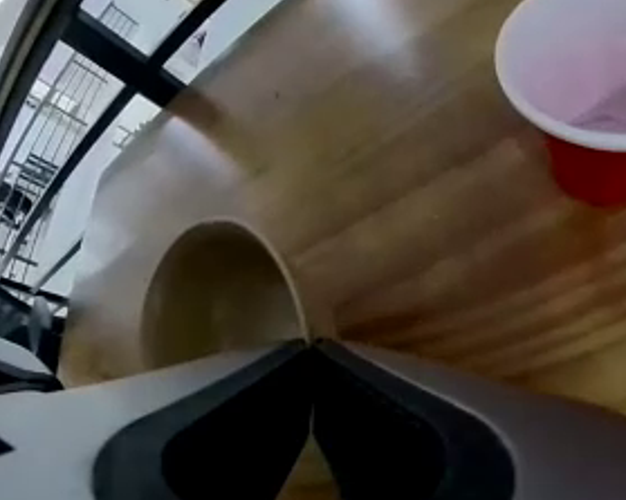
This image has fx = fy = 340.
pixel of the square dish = Not in frame
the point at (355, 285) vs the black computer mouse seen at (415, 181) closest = Not in the image
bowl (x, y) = (214, 292)
